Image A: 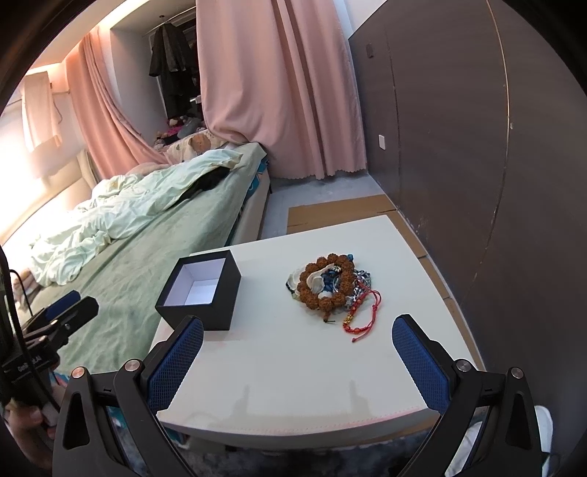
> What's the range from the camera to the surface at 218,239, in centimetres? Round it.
65 cm
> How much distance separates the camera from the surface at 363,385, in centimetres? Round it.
20 cm
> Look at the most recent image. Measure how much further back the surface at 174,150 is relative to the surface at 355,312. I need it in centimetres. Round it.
135 cm
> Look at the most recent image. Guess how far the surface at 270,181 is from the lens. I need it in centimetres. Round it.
182 cm
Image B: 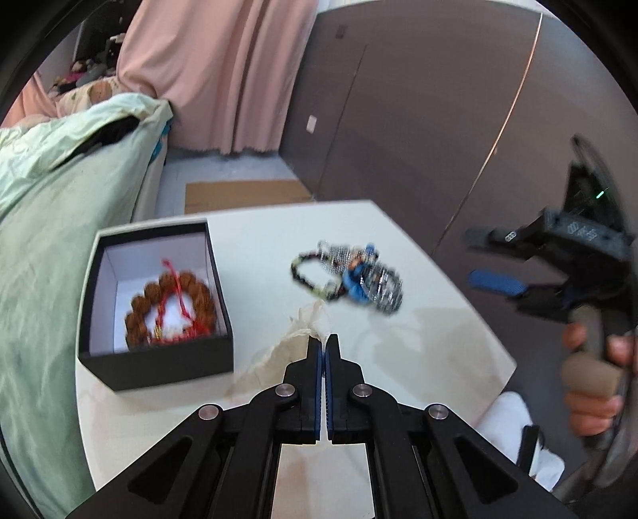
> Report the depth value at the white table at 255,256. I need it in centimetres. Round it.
26 cm
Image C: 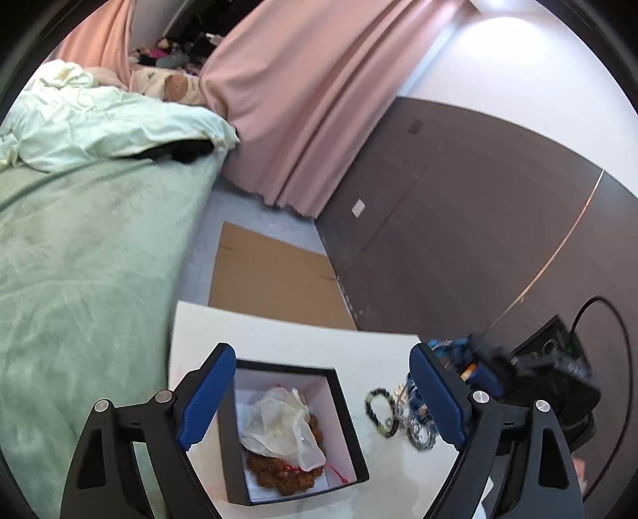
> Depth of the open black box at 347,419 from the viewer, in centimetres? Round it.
19 cm
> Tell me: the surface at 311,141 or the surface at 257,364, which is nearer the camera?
The surface at 257,364
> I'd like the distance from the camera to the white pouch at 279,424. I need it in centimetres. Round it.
18 cm
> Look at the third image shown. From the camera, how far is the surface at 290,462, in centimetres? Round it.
15 cm
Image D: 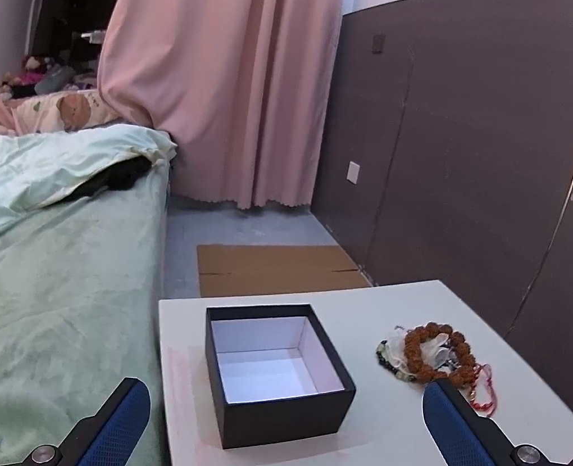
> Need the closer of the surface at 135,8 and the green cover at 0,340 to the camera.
The green cover at 0,340
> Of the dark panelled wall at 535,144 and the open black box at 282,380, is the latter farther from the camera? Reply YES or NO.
NO
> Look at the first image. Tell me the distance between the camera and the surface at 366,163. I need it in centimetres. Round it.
169 cm
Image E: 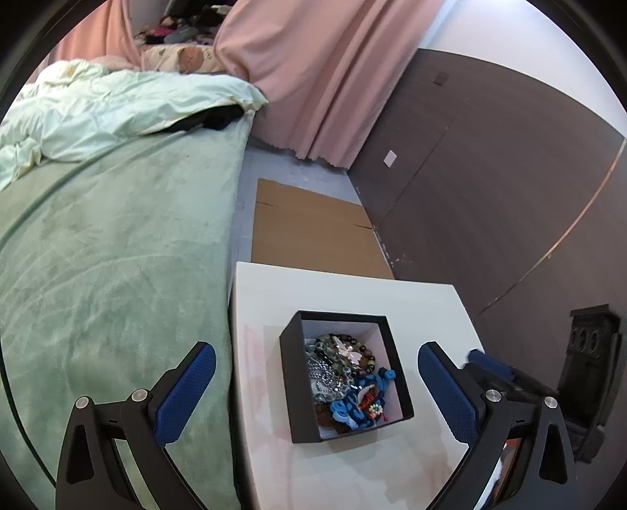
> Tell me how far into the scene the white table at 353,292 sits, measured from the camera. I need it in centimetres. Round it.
34 cm
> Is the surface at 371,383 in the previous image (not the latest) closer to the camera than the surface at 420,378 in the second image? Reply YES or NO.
NO
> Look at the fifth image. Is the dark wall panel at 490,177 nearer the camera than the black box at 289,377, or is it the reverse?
The black box
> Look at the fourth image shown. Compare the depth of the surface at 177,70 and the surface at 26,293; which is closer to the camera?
The surface at 26,293
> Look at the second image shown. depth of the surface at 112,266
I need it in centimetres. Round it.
16 cm
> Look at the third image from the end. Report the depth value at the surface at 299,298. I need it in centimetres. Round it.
110 cm
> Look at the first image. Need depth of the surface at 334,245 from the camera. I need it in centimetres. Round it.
39 cm
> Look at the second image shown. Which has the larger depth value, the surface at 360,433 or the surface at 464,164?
The surface at 464,164
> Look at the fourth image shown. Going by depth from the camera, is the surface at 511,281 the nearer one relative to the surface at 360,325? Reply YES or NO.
NO
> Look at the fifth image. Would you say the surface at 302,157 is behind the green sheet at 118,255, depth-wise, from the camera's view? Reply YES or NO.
YES
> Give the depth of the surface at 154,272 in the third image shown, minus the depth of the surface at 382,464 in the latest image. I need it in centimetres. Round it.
6 cm
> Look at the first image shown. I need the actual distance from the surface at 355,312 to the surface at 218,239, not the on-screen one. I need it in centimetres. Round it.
50 cm
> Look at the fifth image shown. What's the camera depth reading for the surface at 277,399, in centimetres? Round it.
20 cm
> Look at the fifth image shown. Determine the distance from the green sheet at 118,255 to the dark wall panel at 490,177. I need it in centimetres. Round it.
105 cm
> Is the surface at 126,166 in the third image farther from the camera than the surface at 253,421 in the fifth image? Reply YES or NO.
YES
